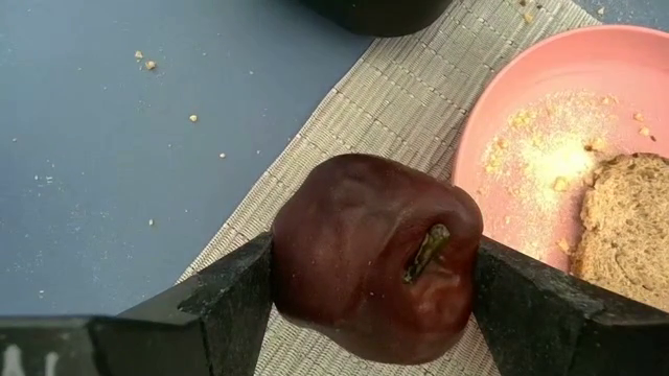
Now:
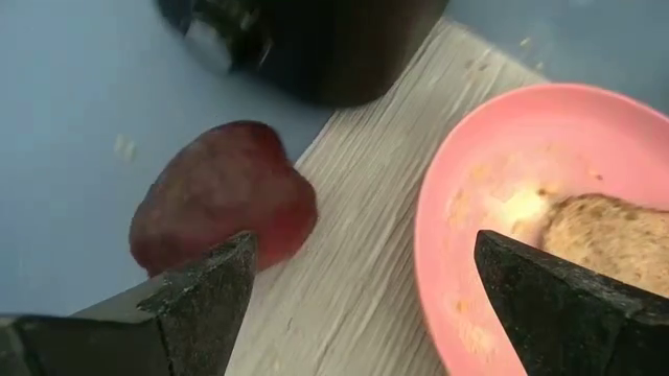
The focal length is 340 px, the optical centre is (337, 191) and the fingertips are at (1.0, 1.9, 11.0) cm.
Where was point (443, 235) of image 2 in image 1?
[479, 183]
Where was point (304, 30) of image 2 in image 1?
out of view
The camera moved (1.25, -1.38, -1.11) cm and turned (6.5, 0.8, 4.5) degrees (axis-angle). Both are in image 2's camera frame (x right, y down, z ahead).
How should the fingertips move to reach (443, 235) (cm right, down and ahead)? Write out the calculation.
Match in image 1: (479, 183)
Lens distortion: small
Without the rotation = (479, 183) rotated by (-6.5, -0.8, -4.5) degrees = (474, 211)
Parallax in x = 474 − 443 = 31 px
Pixels from centre = 474 − 337 = 137 px
Depth = (focal length × move right − pixels from centre × move ahead) ÷ parallax = (340 × 1.25 − 137 × (-1.11)) ÷ 31 = (425 − (-152.07)) ÷ 31 = 577.07 ÷ 31 = 18.6 cm
Right of the camera = (x − centre x) × depth ÷ focal length = (443 − 337) × 18.6 ÷ 340 = 5.8 cm
Down from the camera = (y − centre y) × depth ÷ focal length = (235 − 191) × 18.6 ÷ 340 = 2.4 cm
From the fingertips = (right, down, depth) − fingertips = (5.8, 2.4, 18.6) − (1.0, 1.9, 11.0) = (4.8, 0.5, 7.6) cm
Between the fingers? no
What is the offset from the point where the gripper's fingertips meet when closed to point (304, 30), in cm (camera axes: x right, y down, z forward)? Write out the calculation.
Match in image 1: out of view, so can't triangulate
Depth by eye ≈ 13.3 cm
Right of the camera = (x − centre x) × depth ÷ focal length = (304 − 337) × 13.3 ÷ 340 = -1.3 cm
Down from the camera = (y − centre y) × depth ÷ focal length = (30 − 191) × 13.3 ÷ 340 = -6.3 cm
From the fingertips = (right, down, depth) − fingertips = (-1.3, -6.3, 13.3) − (1.0, 1.9, 11.0) = (-2.3, -8.2, 2.3) cm
Between the fingers? no
